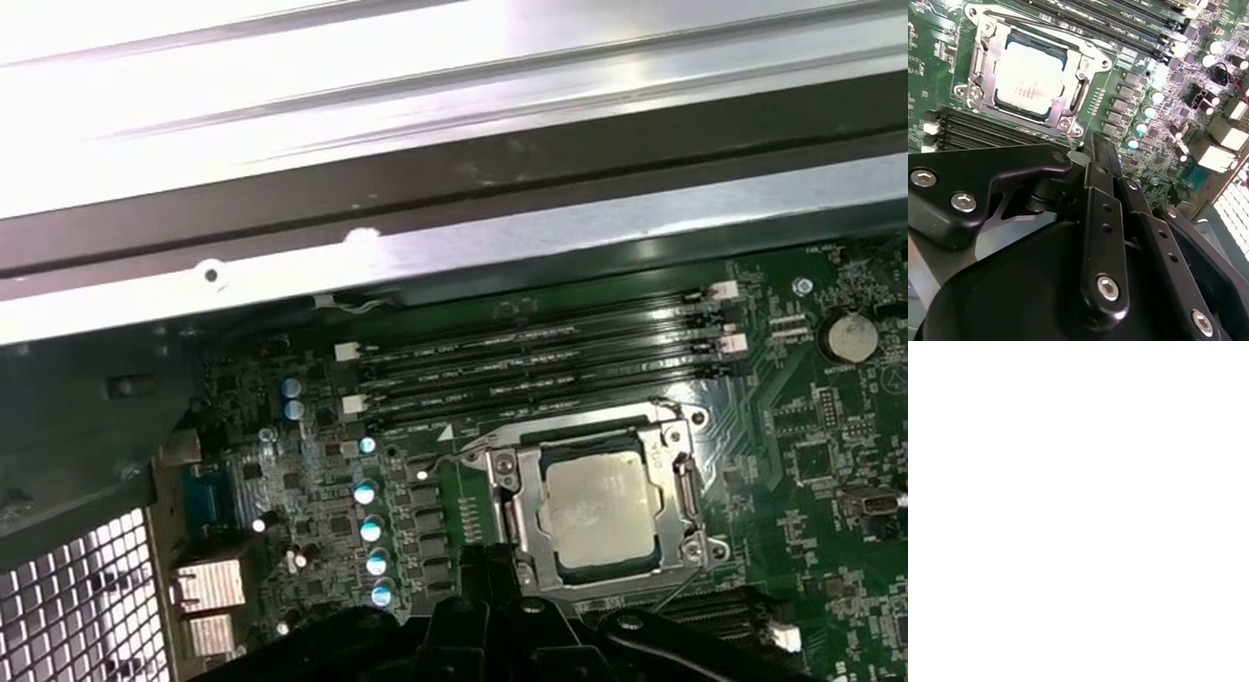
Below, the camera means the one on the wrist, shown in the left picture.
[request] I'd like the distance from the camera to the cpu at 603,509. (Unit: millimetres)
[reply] 224 millimetres
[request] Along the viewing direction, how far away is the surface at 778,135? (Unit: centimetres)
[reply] 8.0 centimetres
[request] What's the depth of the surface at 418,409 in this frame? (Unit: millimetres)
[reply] 231 millimetres
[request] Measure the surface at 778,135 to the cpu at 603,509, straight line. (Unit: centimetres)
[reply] 17.2 centimetres
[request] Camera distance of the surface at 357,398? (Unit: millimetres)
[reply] 215 millimetres
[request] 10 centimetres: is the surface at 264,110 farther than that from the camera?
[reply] yes
